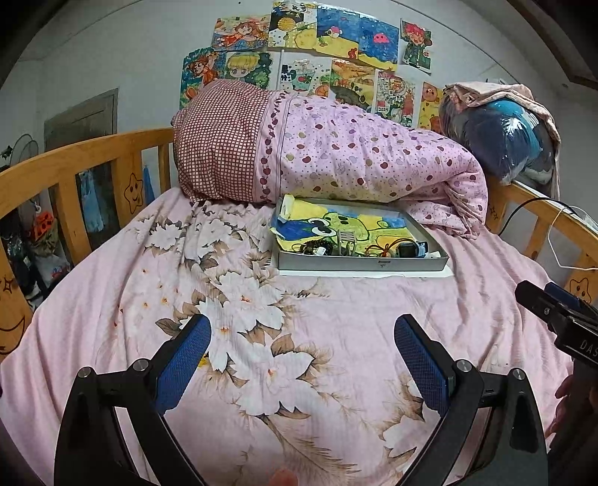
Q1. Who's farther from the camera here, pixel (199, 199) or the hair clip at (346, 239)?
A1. Pixel (199, 199)

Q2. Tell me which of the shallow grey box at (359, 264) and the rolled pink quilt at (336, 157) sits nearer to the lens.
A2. The shallow grey box

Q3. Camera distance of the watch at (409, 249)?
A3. ~401 millimeters

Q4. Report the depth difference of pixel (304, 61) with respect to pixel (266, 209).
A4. ~338 millimeters

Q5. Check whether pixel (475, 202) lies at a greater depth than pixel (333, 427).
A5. Yes

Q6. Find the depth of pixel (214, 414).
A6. ~158 millimeters

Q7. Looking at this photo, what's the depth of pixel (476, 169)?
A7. ~477 millimeters

